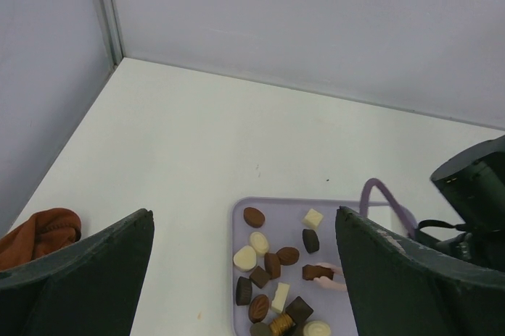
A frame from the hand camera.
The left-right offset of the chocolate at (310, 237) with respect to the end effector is 9.5 centimetres right.
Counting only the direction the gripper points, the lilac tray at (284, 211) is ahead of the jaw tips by 19.2 centimetres.
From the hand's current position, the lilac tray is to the right.
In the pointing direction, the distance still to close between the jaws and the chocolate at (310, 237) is 14.2 centimetres.
